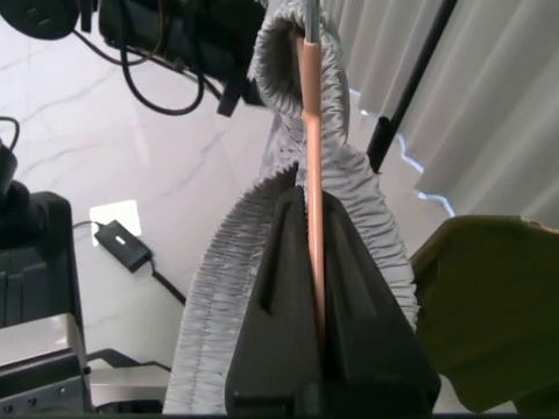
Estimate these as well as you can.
Please tell me whether the spot at pixel 489,156 or the spot at pixel 167,137 is farther from the camera.

The spot at pixel 167,137

The spot at pixel 149,165 is how far from the camera? Roughly is fine.

Approx. 1.6 meters

Which lies at the greater depth: the spot at pixel 71,402 or the spot at pixel 454,75?

The spot at pixel 454,75

How far do you reckon the spot at pixel 149,165 is from the spot at pixel 71,402? Roughly is fine.

Approx. 1.2 meters

How distant is the spot at pixel 167,137 from the spot at pixel 23,399? Roughly is fine.

Approx. 1.4 meters

Which has the larger distance to the camera, the spot at pixel 502,130 or the spot at pixel 23,399?

The spot at pixel 502,130

